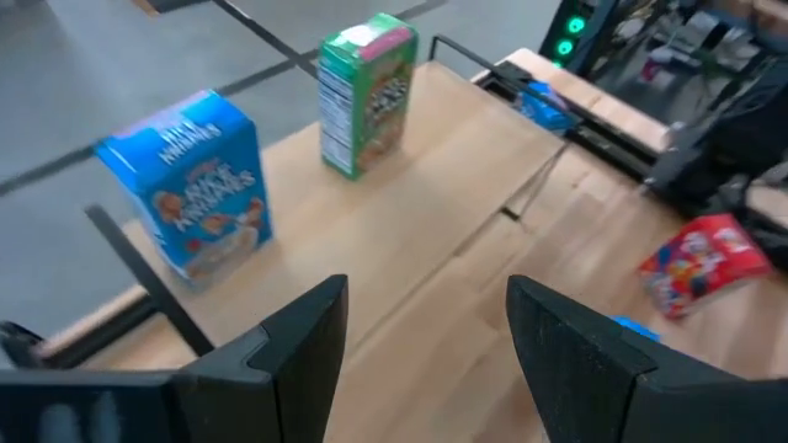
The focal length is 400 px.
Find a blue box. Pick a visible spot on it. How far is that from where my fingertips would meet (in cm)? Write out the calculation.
Where the fingertips would meet: at (433, 294), depth ≈ 11.0 cm
Blue box: at (192, 185), depth ≈ 22.3 cm
Ahead = object depth - fingertip depth = 22.3 - 11.0 = 11.3 cm
Right of the fingertips ≈ -12.4 cm
Down from the fingertips ≈ -4.1 cm
Total distance = √(ahead² + right² + down²) = √(11.3² + (-12.4)² + (-4.1)²) = 17.3 cm
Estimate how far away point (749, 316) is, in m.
0.52
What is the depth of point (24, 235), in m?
1.37
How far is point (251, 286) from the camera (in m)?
0.30
